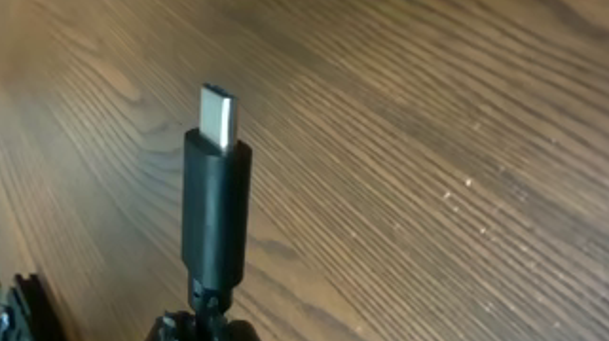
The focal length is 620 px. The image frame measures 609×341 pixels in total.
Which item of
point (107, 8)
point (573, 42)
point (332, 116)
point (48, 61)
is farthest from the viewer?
point (48, 61)

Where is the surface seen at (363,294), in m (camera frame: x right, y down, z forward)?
(0.025, 0.055, 0.288)

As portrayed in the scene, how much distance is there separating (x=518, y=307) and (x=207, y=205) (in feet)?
0.590

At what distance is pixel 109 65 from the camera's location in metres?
0.467

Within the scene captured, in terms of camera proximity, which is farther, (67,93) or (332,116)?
(67,93)

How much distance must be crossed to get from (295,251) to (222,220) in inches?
8.88

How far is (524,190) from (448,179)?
0.102 feet

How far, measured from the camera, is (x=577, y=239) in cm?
23.1

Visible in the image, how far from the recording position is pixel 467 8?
265mm

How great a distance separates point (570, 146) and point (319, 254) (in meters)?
0.124

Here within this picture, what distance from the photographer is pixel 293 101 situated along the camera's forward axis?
0.328m

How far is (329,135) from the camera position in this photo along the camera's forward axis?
0.310 meters

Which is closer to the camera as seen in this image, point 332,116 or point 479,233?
point 479,233

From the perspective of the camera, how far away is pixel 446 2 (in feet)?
0.892

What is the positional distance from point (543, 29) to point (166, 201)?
0.248 metres

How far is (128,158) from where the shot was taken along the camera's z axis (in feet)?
1.428

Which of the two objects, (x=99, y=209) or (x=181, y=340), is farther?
(x=99, y=209)

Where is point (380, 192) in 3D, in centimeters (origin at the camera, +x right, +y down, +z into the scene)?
(3.3, 0.9, 28.6)

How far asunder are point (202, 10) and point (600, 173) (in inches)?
10.07

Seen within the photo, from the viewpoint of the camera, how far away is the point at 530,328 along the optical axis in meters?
0.239

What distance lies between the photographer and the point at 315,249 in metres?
0.309

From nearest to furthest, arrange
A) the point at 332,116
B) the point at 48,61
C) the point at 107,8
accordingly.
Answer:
the point at 332,116 < the point at 107,8 < the point at 48,61

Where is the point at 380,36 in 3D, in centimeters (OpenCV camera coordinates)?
(3.5, -6.3, 29.3)
